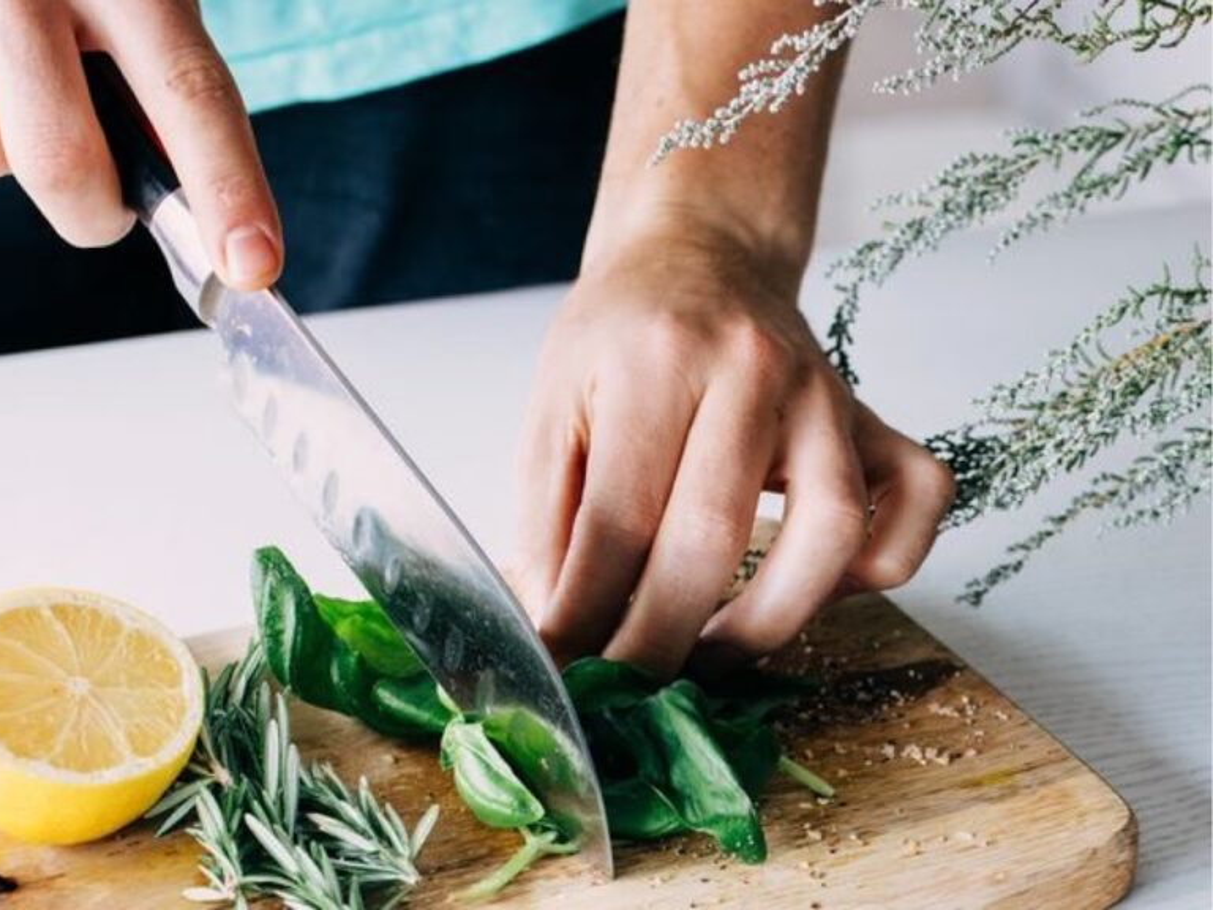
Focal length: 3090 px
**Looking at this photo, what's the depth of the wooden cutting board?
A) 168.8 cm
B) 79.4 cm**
B

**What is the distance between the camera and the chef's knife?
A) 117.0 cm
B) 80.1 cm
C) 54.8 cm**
B

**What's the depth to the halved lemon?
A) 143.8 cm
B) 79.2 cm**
B

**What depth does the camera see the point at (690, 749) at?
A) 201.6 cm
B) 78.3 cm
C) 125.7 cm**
B

